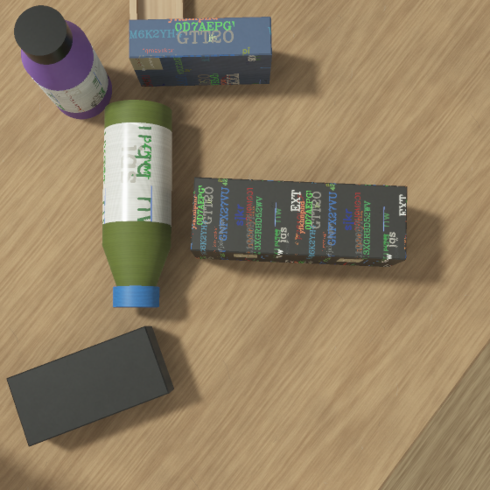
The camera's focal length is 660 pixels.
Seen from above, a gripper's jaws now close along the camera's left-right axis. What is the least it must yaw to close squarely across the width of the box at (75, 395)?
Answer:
71°
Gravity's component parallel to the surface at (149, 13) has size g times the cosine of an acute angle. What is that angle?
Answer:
90°
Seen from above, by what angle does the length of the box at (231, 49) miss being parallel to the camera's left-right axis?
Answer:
1°
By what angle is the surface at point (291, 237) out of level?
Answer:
0°
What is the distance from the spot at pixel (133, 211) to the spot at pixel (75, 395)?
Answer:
122 mm
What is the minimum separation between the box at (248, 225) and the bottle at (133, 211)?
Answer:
15 mm
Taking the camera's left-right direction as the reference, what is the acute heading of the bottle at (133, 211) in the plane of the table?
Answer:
90°
